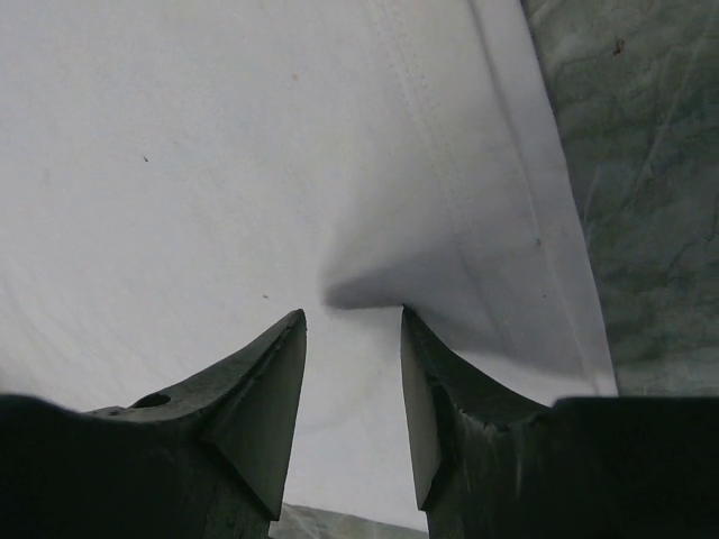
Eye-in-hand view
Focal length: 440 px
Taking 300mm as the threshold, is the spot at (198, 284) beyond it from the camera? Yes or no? No
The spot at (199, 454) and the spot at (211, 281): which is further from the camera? The spot at (211, 281)
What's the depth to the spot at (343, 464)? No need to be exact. 228mm
